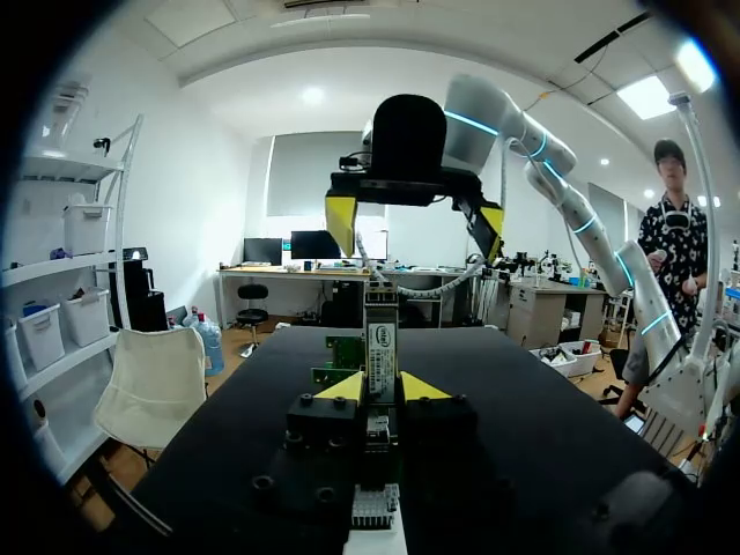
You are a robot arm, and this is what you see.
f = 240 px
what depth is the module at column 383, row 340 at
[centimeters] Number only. 11.6
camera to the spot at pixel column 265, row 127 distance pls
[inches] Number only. 97.6
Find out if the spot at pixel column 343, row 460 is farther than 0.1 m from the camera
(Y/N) N
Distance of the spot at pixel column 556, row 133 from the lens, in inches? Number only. 80.7
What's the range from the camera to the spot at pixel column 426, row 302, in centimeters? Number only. 286.2
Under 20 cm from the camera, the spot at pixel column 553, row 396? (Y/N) N
